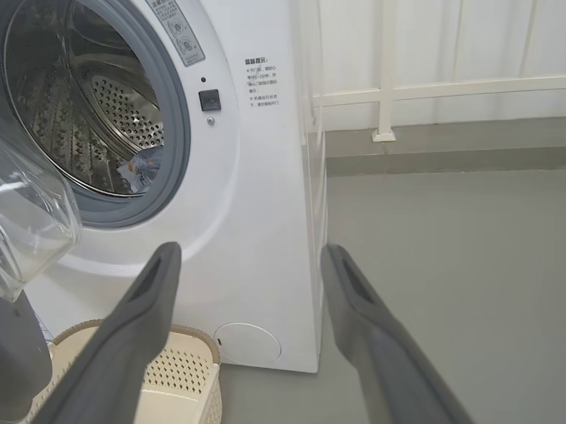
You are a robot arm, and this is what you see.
**Question:** depth check: the basket near [183, 384] vs the white railing near [500, 84], which is farther
**Answer:** The white railing

**Question:** depth check: the spot at [403, 238] vs the spot at [220, 89], which is farther
**Answer:** The spot at [403, 238]

**Question:** depth check: the spot at [340, 297] vs the spot at [238, 373], which is farther
**Answer:** The spot at [238, 373]

